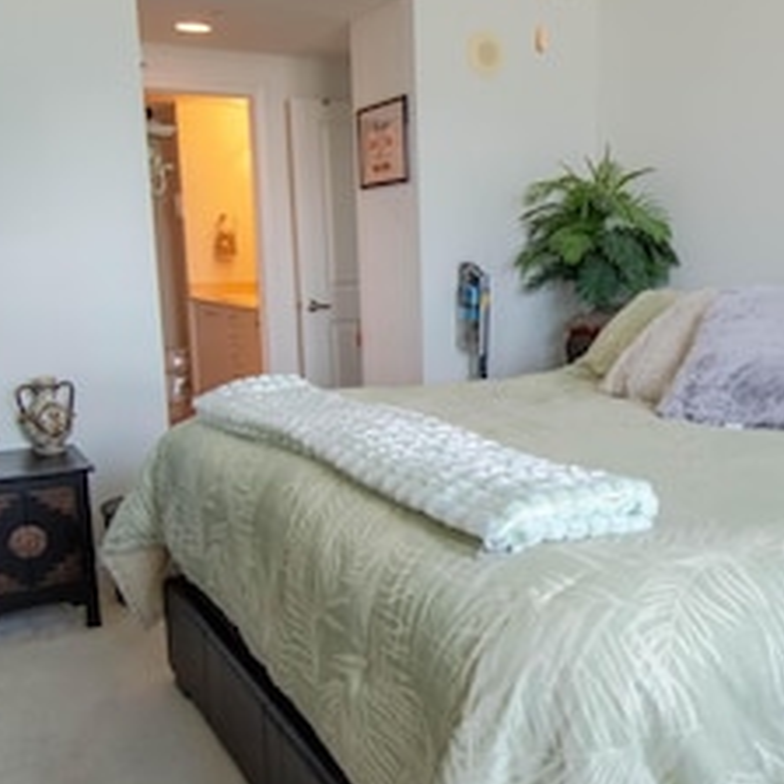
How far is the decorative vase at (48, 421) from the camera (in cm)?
352.7
